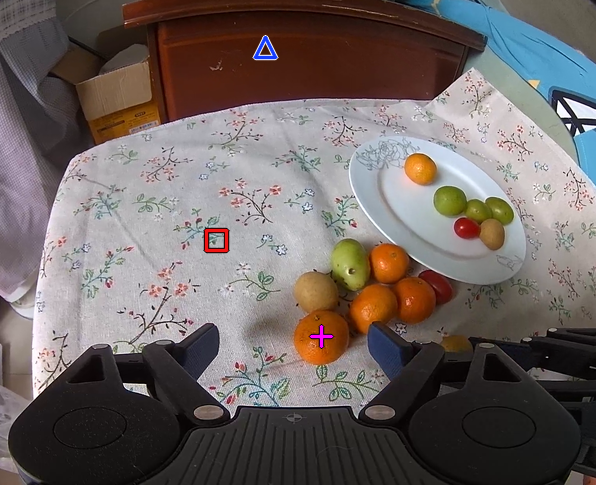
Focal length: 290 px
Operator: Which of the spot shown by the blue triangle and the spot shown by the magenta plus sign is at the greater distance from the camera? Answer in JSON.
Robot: {"answer": "spot shown by the blue triangle"}
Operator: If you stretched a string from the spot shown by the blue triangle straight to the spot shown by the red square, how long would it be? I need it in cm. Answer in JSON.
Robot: {"answer_cm": 22.4}
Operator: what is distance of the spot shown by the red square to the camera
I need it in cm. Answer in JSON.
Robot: {"answer_cm": 21.7}
